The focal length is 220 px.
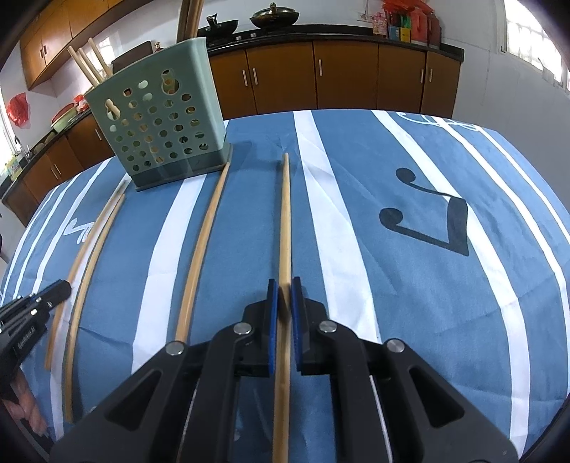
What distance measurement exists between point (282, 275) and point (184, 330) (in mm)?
72

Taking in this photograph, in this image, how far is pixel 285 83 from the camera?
1084 millimetres

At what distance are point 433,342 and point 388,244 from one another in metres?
0.076

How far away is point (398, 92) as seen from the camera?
1116 millimetres

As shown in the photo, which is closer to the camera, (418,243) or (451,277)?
(451,277)

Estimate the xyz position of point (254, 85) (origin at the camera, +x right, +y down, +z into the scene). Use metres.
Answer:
(-0.176, -0.864, 1.070)

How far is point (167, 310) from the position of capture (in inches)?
5.07

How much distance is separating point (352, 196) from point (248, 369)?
154 mm

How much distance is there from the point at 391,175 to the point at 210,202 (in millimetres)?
174

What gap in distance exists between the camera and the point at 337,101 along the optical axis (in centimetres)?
119.0

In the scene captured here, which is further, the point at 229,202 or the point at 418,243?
the point at 229,202

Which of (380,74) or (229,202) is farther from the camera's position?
(380,74)

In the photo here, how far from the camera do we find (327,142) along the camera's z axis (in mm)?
241

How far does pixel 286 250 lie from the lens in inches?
5.74

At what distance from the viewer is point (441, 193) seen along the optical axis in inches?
6.80

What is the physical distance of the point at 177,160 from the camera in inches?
8.23

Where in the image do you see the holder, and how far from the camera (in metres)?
(157, 132), 0.178 metres

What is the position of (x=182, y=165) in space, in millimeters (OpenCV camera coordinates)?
(-111, -74, 215)
